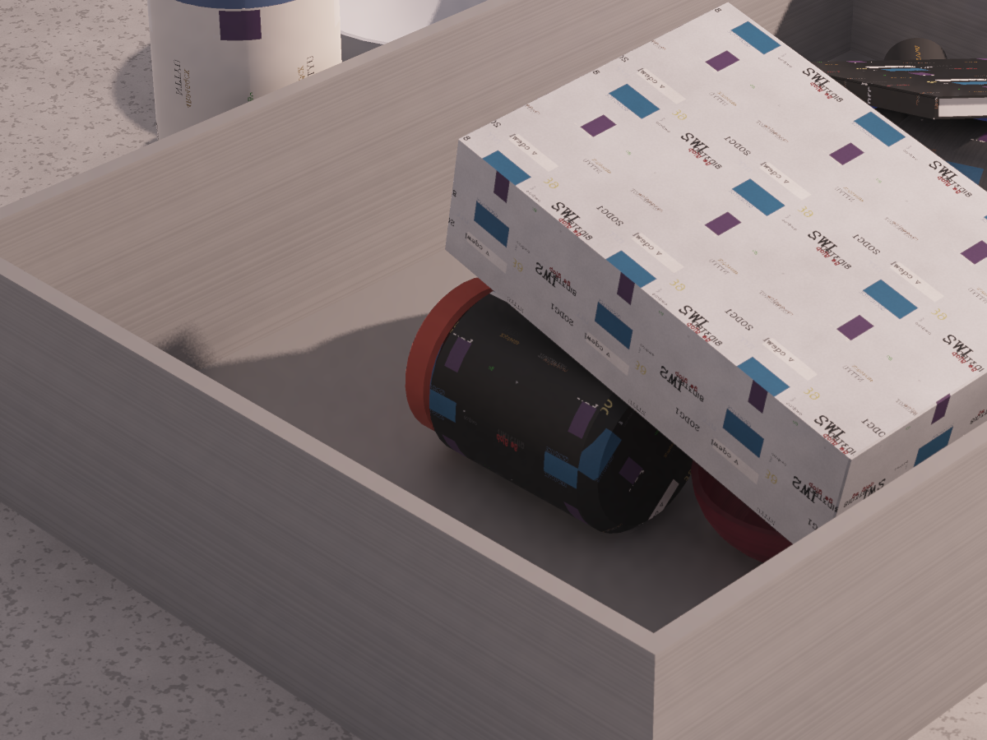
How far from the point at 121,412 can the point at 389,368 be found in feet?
0.691

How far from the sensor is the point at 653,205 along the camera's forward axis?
1160 millimetres

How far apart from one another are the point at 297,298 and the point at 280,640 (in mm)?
273

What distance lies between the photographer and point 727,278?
1.134m

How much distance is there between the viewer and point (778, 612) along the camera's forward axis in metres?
1.004

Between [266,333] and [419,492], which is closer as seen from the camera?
[419,492]

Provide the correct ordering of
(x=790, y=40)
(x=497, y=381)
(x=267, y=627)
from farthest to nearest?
(x=790, y=40) → (x=497, y=381) → (x=267, y=627)

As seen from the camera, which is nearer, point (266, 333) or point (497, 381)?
point (497, 381)

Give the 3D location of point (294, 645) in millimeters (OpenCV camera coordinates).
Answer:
(-76, 105, 1118)

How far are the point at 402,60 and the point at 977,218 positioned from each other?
306 mm

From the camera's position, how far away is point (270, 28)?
1.308 meters

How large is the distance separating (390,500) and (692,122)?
250 millimetres

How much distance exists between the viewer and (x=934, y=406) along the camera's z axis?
1.098m

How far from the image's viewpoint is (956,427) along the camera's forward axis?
1.126 meters

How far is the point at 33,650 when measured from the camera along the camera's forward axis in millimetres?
1158

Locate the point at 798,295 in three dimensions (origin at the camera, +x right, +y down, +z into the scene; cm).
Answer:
(11.8, -2.9, 113.2)

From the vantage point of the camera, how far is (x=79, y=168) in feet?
4.930
